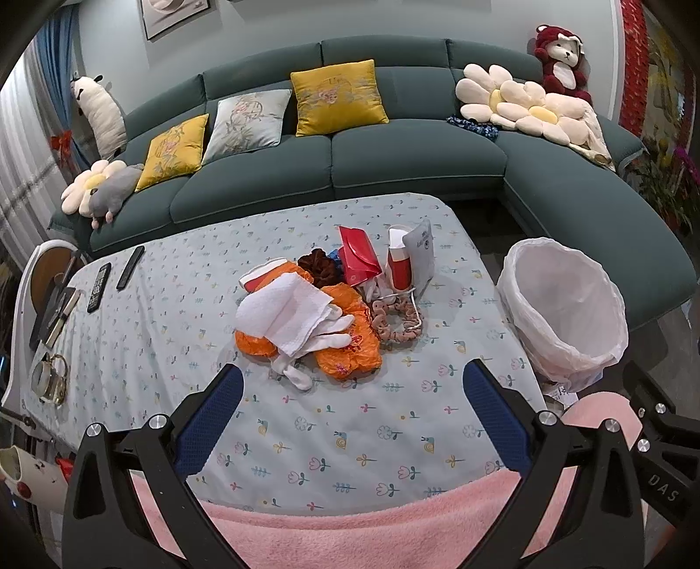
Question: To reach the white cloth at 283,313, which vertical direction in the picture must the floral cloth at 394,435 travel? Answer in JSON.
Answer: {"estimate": "up"}

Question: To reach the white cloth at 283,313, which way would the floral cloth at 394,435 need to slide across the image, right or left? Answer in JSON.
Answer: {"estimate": "left"}

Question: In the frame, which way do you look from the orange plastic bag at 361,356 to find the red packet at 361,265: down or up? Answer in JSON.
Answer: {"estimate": "up"}

